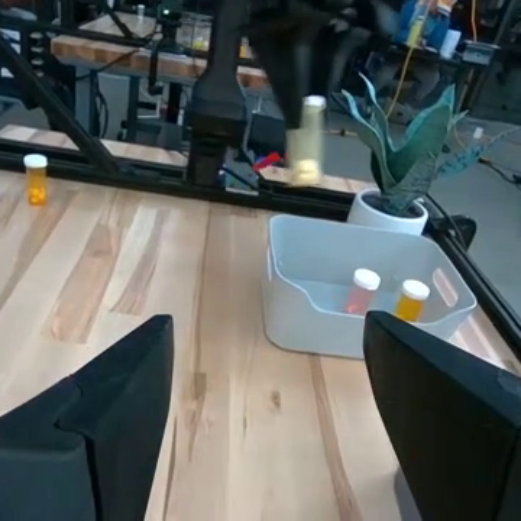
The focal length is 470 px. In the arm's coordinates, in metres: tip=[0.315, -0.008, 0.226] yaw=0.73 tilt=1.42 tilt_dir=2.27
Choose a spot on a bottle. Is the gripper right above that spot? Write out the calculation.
Bottle: at (368, 280)
Spot straight below the gripper: below the image
Gap right in the image ~ 0.151 m
Gap up in the image ~ 0.313 m
Image right, in the arm's axes = (cos(yaw), sin(yaw)) = (cos(0.73), sin(0.73)) = (0.745, 0.667)
Image up, in the arm's axes = (-sin(yaw), cos(yaw)) = (-0.667, 0.745)
Move = gap right * image right + gap up * image up = 0.151 * (0.745, 0.667) + 0.313 * (-0.667, 0.745) = (-0.096, 0.334) m
Target = tip + move = (0.315, -0.008) + (-0.096, 0.334) = (0.219, 0.326) m
Length of the move = sqrt((-0.096)**2 + 0.334**2) = 0.348 m
Lined up (within 0.02 m)? 0.348 >= 0.02, so no
